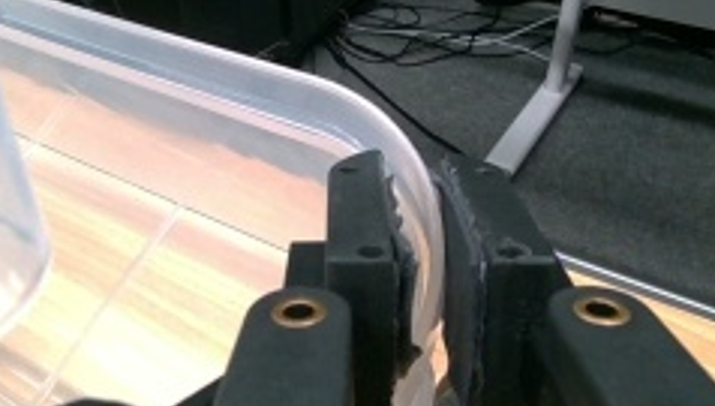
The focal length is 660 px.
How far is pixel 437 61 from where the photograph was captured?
1702 millimetres

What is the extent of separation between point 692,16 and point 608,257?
0.577 meters

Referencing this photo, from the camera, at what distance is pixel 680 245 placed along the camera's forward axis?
1.222m

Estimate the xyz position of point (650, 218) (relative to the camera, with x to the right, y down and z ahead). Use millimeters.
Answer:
(572, 28, 1276)

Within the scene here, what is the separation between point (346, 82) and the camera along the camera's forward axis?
64.10 inches

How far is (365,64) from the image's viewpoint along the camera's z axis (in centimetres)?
169.6

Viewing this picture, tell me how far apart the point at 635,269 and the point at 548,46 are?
2.594 feet

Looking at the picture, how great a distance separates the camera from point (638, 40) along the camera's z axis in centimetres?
179.9

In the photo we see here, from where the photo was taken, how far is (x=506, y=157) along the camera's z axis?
1351mm

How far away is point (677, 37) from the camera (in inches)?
68.94

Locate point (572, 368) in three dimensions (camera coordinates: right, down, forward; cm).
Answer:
(2.1, 1.6, 6.5)

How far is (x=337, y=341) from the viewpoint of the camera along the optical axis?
68 mm

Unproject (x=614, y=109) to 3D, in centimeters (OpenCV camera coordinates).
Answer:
(61.2, -22.3, 154.2)

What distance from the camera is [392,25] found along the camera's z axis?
6.080 ft
